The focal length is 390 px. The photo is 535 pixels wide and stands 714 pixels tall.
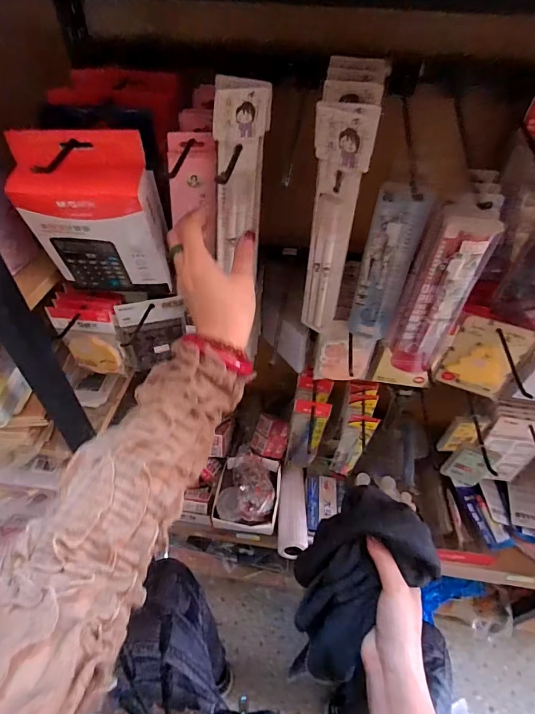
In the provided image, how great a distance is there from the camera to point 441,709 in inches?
20.90

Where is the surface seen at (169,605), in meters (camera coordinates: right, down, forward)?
(-0.155, 0.394, 0.615)

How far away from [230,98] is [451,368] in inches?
17.66

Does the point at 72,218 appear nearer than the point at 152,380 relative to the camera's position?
No

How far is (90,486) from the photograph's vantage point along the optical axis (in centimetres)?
28.8

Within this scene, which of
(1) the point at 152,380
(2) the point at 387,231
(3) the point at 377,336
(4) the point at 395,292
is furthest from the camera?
(3) the point at 377,336

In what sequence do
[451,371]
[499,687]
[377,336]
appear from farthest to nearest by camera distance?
[499,687], [451,371], [377,336]

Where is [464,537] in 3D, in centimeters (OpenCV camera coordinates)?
(38.3, 35.1, 75.4)

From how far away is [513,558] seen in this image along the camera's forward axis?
0.795 m

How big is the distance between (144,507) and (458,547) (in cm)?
69.9

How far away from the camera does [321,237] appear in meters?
0.372

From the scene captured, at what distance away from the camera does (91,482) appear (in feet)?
0.949

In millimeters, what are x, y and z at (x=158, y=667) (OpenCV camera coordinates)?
(-148, 421, 527)

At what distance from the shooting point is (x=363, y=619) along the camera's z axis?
371mm

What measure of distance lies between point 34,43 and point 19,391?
1.436 feet

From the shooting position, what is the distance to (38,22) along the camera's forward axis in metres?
0.424

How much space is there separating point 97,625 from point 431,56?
0.588m

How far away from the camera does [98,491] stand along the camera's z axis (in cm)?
28.3

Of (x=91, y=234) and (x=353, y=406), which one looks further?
(x=353, y=406)

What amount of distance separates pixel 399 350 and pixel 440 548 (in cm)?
53.6

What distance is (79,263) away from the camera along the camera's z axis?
1.439 ft

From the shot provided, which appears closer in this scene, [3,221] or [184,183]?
[184,183]

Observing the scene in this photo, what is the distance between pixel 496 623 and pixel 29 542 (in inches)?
42.43
